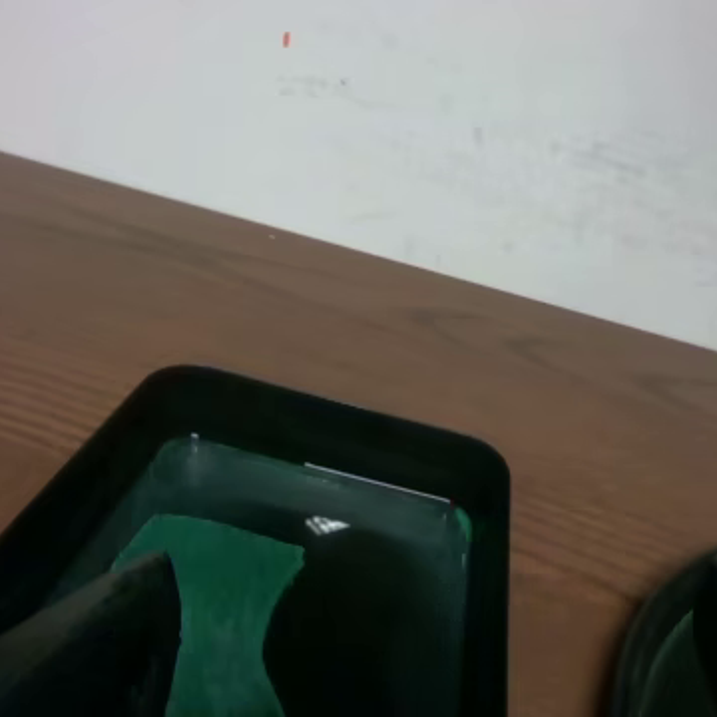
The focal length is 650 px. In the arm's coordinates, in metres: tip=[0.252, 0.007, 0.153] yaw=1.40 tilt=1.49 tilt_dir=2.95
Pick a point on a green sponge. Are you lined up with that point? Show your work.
Green sponge: pixel (238, 566)
Going straight down, the gripper lands: below the picture
Error right in the picture: about -0.047 m
Error up in the picture: about 0.127 m
Picture right, in the arm's axes = (cos(yaw), sin(yaw)) = (cos(1.40), sin(1.40)) = (0.170, 0.985)
Picture up, in the arm's axes = (-sin(yaw), cos(yaw)) = (-0.985, 0.170)
Move = error right * picture right + error up * picture up = -0.047 * (0.170, 0.985) + 0.127 * (-0.985, 0.170) = (-0.133, -0.025) m
Target = tip + move = (0.252, 0.007) + (-0.133, -0.025) = (0.119, -0.018) m
Length of the move = sqrt((-0.133)^2 + (-0.025)^2) = 0.135 m
Lined up (within 0.02 m)? 0.135 >= 0.02, so no
